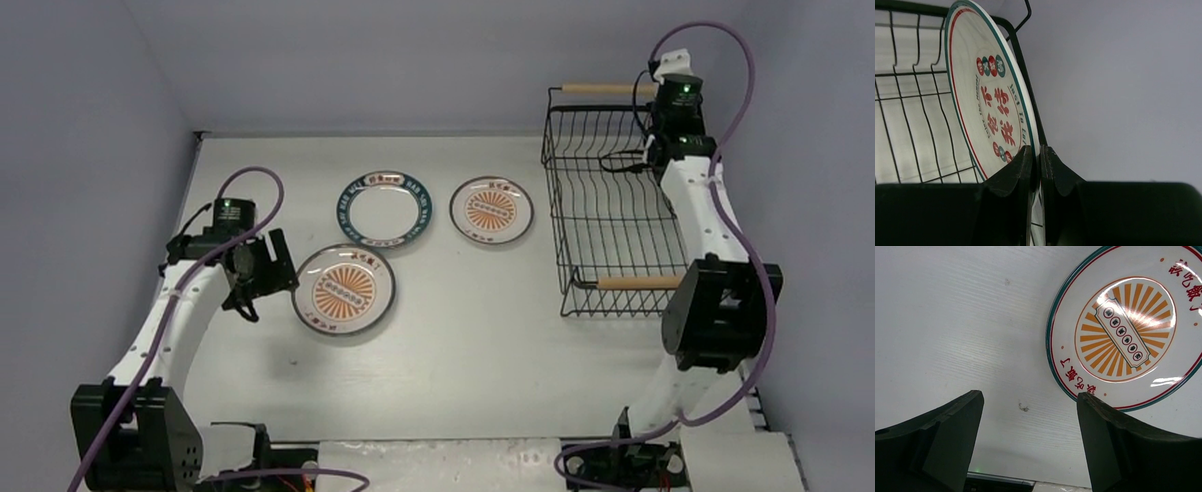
Camera distance of the orange-sunburst plate at (x=1125, y=330)?
=> Somewhere near 22.9 cm.
How much do the fingers need to go left or right to get in line with the orange-sunburst plate at (x=1125, y=330)?
=> My estimate is 10.7 cm right.
